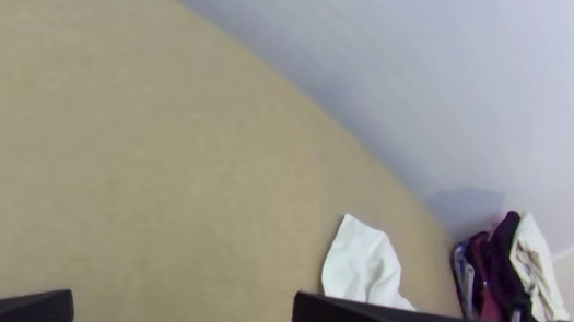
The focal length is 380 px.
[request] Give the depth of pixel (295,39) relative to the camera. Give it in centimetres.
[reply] Looks like 55.0 cm.
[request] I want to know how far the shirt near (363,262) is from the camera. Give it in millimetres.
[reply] The shirt near (363,262) sits about 393 mm away.
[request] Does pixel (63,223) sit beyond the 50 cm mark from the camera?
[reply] No
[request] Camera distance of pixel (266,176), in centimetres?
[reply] About 38.8 cm.
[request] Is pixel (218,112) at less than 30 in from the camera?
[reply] Yes
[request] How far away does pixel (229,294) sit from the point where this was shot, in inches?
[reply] Pixel (229,294) sits about 11.1 in away.
